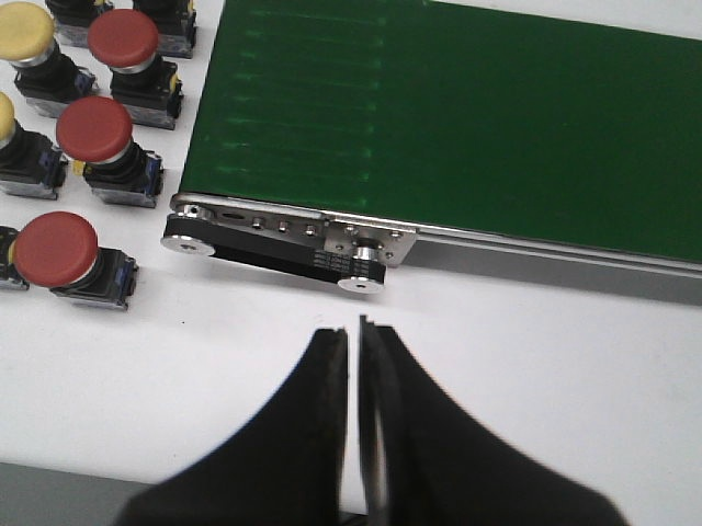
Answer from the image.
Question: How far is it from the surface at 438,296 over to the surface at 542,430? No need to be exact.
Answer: 0.10 m.

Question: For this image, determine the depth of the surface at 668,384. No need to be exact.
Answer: 0.34 m.

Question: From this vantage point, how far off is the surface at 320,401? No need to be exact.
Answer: 0.09 m.

